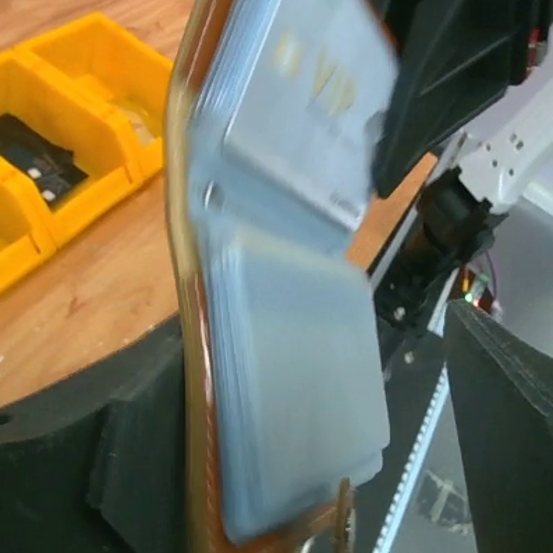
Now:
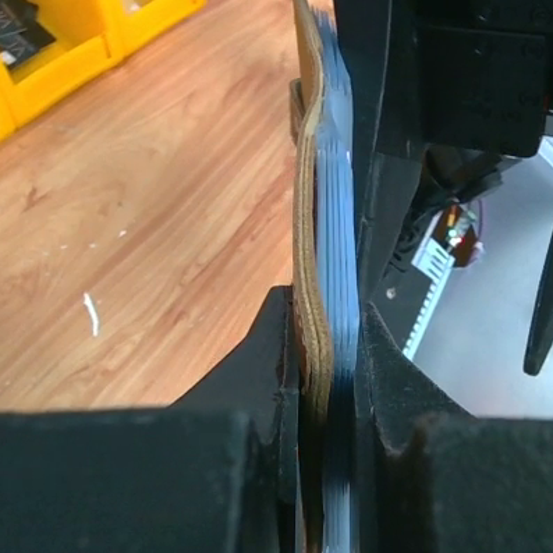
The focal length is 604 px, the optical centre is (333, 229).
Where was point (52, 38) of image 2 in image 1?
[84, 175]
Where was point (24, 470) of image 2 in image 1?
on the gripper
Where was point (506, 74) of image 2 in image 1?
moved
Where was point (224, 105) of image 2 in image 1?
hidden
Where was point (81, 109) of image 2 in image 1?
[112, 229]
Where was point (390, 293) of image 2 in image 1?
[408, 357]
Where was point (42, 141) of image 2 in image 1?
[80, 259]
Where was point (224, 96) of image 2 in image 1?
hidden
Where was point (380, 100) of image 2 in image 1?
moved
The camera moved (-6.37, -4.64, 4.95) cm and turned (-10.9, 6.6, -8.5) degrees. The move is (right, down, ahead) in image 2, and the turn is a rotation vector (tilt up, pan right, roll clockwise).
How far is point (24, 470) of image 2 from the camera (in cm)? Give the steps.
In image 1: it moves with the camera, so can't triangulate
Estimated depth ≈ 3.2 cm
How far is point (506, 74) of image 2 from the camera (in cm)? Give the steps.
In image 1: it moved, so can't triangulate
Estimated depth ≈ 18.4 cm
